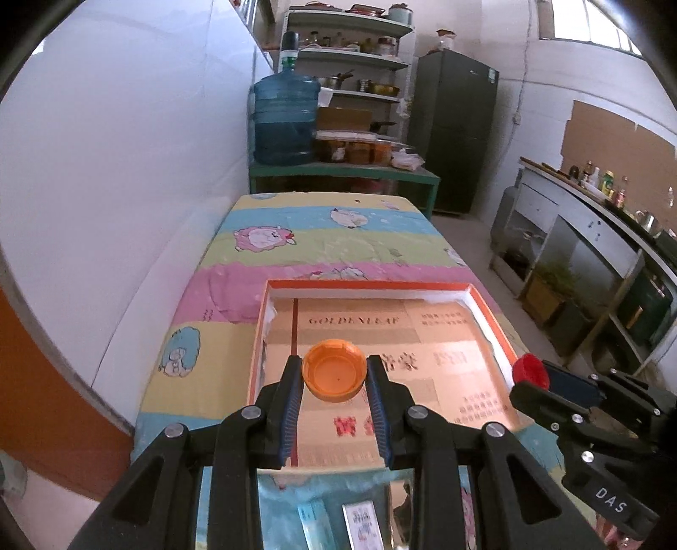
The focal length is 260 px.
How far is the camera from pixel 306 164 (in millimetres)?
944

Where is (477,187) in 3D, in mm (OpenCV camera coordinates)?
(1350, -1026, 2046)

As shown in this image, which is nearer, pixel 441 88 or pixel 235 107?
pixel 235 107

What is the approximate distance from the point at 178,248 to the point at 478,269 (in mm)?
1606

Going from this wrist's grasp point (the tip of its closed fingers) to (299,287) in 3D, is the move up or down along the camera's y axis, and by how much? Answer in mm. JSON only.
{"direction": "up", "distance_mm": 46}

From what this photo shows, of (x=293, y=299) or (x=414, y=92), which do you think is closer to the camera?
(x=293, y=299)

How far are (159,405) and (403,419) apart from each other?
0.252m

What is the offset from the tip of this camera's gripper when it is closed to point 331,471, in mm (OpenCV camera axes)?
(-2, 101, 37)

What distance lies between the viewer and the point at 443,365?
0.276 meters

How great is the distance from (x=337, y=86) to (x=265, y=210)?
1711 millimetres

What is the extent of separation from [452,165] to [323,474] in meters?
2.262

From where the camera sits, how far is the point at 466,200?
2049mm

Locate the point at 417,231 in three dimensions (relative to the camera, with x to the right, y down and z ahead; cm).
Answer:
(18.7, -14.6, 55.8)

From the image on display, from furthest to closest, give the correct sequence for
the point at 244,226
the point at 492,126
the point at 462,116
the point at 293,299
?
1. the point at 492,126
2. the point at 462,116
3. the point at 244,226
4. the point at 293,299

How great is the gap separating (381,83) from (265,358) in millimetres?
2167

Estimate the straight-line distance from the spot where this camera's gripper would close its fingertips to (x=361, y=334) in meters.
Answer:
0.176

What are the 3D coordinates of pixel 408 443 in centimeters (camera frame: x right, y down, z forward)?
(2.2, 4.5, 6.8)

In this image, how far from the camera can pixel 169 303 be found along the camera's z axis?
0.301 meters

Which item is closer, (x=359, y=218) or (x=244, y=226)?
(x=244, y=226)

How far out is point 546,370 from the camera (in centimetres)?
12.6

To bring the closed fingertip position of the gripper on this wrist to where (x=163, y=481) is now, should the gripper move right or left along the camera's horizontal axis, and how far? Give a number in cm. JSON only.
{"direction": "left", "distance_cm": 4.4}

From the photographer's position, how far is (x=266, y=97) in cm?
73.6

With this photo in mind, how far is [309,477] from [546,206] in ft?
4.870

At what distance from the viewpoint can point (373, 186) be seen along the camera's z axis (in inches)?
63.37

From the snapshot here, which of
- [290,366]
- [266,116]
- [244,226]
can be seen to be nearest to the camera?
[290,366]

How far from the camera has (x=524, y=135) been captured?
53.93 inches

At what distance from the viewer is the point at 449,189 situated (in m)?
1.956
